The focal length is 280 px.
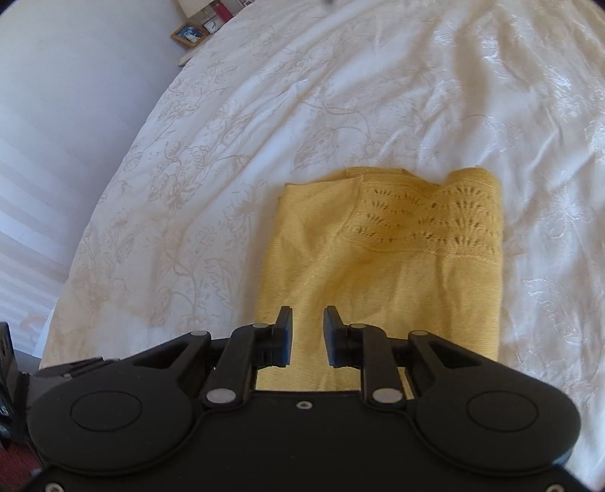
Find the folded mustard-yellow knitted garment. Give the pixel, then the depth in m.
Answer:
[381,276], 0.187 m

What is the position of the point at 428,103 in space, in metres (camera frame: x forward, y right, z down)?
(0.258, 0.135, -0.159)

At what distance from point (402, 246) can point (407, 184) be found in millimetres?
74

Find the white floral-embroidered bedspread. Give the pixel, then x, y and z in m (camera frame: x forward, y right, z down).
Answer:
(302, 94), at (0.358, -0.004, -0.219)

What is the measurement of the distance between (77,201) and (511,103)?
1472mm

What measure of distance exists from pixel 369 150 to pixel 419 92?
10.4 cm

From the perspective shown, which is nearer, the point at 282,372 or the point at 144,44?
the point at 282,372

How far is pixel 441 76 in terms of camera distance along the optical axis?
0.868 feet

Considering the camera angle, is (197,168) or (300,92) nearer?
(300,92)

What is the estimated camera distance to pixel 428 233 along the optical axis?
174 millimetres

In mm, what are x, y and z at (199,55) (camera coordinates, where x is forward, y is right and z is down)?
(636, -311, -563)

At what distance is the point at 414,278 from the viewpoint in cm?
17.2

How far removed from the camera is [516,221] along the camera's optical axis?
0.18m

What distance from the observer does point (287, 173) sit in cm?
30.8

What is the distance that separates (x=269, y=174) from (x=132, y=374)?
0.949 ft

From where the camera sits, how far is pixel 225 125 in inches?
16.48

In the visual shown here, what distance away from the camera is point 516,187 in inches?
7.36

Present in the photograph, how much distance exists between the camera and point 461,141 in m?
0.22

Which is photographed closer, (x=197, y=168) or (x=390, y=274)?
(x=390, y=274)
